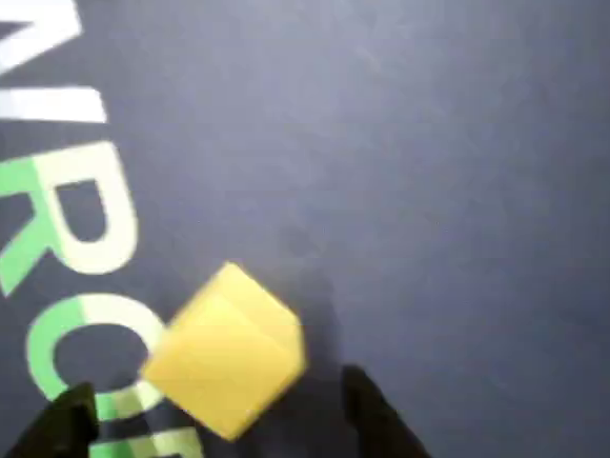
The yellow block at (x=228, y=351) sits 3.4 inches from the camera.
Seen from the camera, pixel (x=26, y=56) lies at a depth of 3.7 inches.
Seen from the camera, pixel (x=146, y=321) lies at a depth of 4.4 inches.
